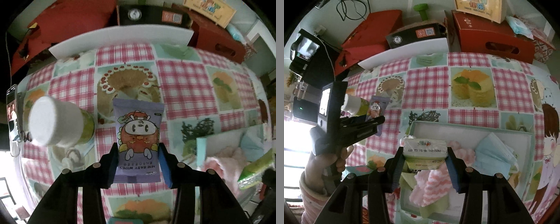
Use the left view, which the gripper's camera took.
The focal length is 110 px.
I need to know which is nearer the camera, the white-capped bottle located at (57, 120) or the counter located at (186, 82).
the white-capped bottle
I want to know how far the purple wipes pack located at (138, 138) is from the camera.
around 0.106 metres
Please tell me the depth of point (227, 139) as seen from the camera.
around 0.163 metres
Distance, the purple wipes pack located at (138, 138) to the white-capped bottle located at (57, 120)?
around 0.079 metres
